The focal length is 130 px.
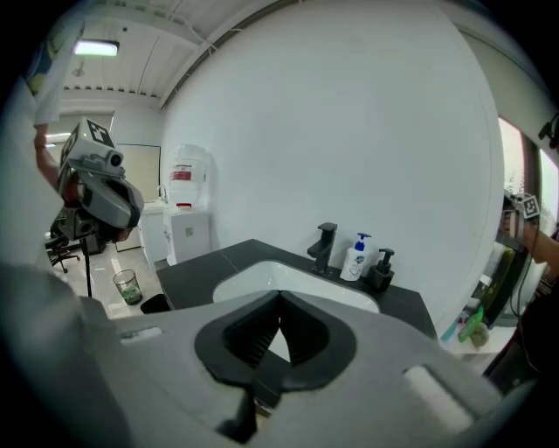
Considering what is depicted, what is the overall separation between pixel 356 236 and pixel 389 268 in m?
0.157

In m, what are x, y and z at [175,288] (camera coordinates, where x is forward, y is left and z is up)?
(0.284, 0.288, -0.178)

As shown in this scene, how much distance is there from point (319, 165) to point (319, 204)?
15.0 cm

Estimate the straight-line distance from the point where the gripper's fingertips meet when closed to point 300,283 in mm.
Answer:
388

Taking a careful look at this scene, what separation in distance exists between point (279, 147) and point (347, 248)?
51.6 cm

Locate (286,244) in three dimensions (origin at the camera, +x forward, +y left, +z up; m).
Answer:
(0.601, -0.033, -0.097)

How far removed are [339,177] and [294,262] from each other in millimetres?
366

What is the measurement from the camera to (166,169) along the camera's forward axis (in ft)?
5.356

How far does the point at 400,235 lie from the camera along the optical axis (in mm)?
352

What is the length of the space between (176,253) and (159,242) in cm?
75.5

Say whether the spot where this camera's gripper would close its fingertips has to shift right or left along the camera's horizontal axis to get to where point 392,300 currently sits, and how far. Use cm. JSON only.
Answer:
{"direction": "right", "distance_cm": 35.4}

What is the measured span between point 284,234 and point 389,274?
0.442m

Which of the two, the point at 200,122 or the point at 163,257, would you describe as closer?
the point at 200,122

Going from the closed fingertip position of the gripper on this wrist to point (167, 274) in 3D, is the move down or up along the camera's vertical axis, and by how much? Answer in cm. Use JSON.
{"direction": "down", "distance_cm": 10.7}

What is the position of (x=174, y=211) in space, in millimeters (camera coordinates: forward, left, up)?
(740, 704, 81)

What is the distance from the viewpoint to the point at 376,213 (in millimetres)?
389

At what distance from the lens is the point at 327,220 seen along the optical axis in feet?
1.602

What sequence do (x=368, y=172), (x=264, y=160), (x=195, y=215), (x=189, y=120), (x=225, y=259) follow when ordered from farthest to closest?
(x=189, y=120) → (x=195, y=215) → (x=264, y=160) → (x=225, y=259) → (x=368, y=172)

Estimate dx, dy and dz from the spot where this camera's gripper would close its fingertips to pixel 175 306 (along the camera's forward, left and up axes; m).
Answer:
(0.125, 0.238, -0.143)

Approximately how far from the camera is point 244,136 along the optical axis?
653 millimetres

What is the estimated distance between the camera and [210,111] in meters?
0.829

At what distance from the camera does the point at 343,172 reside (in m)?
0.429

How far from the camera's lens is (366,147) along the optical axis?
14.60 inches

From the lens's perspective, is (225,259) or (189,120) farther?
(189,120)

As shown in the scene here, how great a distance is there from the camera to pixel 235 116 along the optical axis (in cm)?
68.0

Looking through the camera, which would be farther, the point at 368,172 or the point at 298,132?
the point at 298,132

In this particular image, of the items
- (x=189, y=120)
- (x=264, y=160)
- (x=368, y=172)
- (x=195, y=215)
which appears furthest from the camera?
(x=189, y=120)
